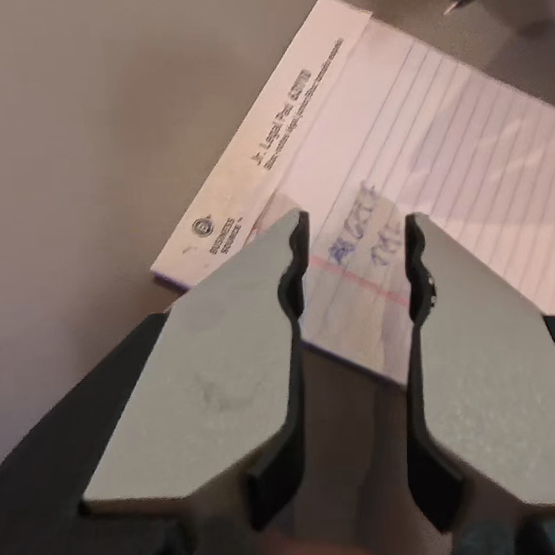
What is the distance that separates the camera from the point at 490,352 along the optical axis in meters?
0.08

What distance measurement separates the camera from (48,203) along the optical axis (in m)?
0.17

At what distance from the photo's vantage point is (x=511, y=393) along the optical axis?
74 mm

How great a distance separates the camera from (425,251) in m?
0.11

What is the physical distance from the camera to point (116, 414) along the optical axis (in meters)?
0.08

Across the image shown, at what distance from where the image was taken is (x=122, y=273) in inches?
6.38

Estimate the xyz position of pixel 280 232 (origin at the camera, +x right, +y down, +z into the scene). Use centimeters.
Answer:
(0.2, -1.1, 12.1)

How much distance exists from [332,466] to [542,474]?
9.2cm

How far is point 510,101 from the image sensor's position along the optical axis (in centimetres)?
18.8

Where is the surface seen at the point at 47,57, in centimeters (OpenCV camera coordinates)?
(-7.5, -7.5, 18.3)

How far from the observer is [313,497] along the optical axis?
0.14 meters

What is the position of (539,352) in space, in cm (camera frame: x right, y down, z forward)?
(4.6, 1.3, 8.0)

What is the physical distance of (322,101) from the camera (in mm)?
183
